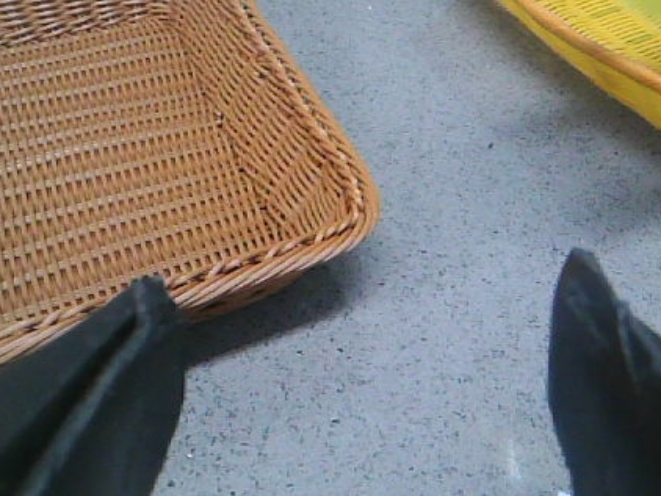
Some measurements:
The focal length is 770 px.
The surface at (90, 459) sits 0.086 m from the camera.
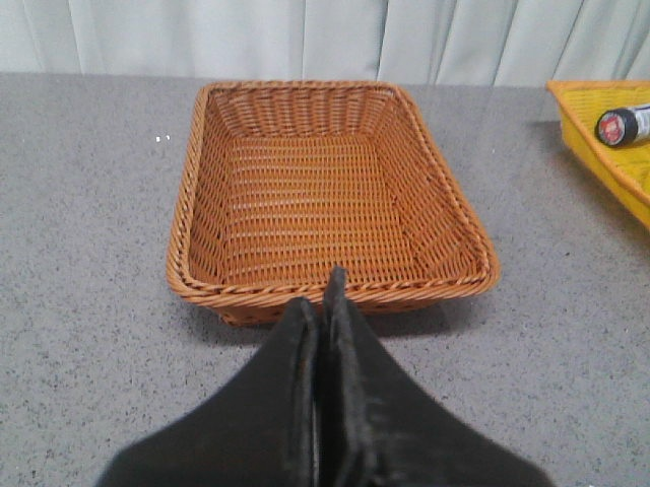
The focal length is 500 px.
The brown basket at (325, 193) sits 0.517 m from the camera.
